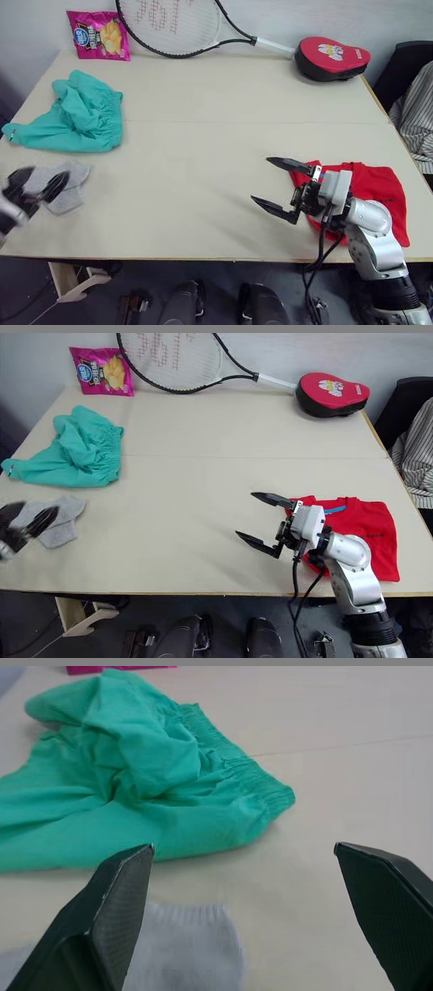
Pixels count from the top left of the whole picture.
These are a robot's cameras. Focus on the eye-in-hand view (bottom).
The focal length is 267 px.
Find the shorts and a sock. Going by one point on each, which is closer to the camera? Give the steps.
Shorts: pixel (136, 781), depth: about 23.0 cm
Sock: pixel (183, 951), depth: about 15.0 cm
Comparison: 15.0 < 23.0
Closer to the camera: sock
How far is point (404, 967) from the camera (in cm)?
6.5
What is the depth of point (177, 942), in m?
0.15
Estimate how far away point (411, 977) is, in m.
0.06
